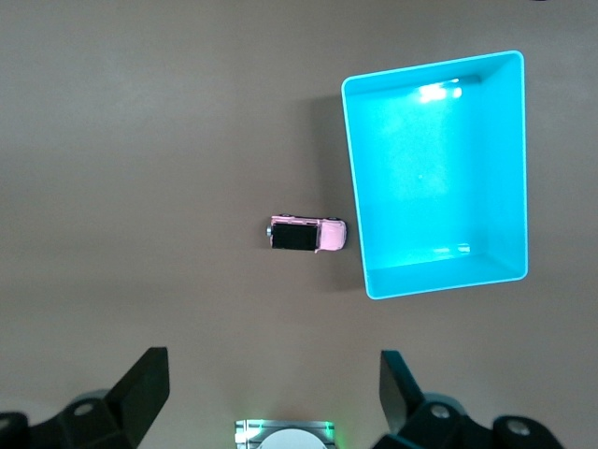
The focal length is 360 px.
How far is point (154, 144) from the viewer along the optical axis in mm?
600

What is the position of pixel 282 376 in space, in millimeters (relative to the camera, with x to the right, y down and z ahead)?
(-35, 285, 684)

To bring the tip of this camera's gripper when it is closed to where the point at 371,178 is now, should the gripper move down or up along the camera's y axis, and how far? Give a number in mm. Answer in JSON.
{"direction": "up", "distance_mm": 138}

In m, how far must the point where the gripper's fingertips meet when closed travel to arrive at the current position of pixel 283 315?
0.506

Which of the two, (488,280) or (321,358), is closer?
(488,280)

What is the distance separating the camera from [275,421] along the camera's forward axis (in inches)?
27.77

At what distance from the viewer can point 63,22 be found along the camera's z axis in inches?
22.20

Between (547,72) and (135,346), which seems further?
(135,346)

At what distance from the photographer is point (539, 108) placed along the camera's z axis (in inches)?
22.42

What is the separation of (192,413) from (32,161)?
548mm

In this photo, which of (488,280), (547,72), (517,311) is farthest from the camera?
(517,311)

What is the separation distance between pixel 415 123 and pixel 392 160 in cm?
6.8

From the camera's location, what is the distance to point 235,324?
66.4cm

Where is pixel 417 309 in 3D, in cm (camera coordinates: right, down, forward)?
(20.8, 14.9, 64.7)

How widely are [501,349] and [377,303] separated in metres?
0.248

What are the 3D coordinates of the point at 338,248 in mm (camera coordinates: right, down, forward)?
(62, 37, 604)

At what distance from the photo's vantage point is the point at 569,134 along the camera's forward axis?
22.67 inches

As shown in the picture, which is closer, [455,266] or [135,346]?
[455,266]

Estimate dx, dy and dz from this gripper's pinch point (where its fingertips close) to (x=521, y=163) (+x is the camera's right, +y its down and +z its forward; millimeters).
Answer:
(299, -142, 305)

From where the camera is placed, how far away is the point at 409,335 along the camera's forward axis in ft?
2.159

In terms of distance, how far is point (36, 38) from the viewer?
1.870ft

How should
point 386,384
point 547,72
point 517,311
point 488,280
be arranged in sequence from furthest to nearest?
point 517,311 > point 547,72 > point 488,280 > point 386,384

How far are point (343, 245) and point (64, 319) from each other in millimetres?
537

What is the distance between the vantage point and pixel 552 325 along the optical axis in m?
0.645

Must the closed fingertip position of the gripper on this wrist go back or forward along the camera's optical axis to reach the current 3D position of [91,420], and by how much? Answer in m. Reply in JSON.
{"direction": "back", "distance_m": 0.062}

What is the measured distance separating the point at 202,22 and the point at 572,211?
2.220 feet

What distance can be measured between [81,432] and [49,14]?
2.267 ft
